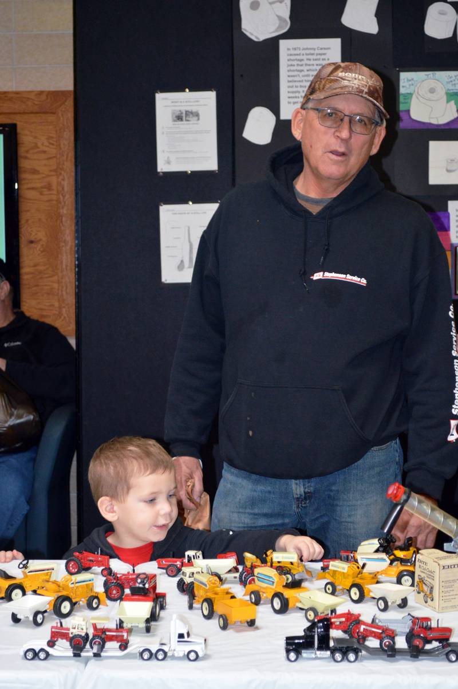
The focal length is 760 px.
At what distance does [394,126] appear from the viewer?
8.94 ft

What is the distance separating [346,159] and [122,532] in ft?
3.31

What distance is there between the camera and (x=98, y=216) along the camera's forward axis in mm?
2822

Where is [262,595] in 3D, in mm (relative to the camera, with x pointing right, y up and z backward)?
(55, -414, -1249)

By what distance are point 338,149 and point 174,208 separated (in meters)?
1.12

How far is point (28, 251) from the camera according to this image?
4016 millimetres

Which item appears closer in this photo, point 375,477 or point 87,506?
point 375,477

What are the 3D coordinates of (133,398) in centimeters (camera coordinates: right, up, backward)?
(-36, -20, -286)

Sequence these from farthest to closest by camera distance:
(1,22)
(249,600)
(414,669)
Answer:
(1,22) > (249,600) > (414,669)

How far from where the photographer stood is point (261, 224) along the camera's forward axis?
1934 millimetres

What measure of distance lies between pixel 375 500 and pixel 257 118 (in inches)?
60.4

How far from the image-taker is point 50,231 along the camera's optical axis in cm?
401

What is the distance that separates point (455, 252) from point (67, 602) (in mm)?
2032

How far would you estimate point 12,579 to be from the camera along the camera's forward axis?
131 centimetres

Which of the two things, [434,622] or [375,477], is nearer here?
[434,622]

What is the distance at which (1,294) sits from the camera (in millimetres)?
3438

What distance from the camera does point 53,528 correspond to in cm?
303

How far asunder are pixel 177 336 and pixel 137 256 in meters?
0.34

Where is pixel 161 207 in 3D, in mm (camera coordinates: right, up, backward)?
(-251, 512, -2818)

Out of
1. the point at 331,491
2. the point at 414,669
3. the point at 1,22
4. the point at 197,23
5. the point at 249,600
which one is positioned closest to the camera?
the point at 414,669

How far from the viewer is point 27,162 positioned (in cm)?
399

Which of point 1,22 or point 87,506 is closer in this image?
point 87,506

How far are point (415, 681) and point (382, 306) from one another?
1.00m
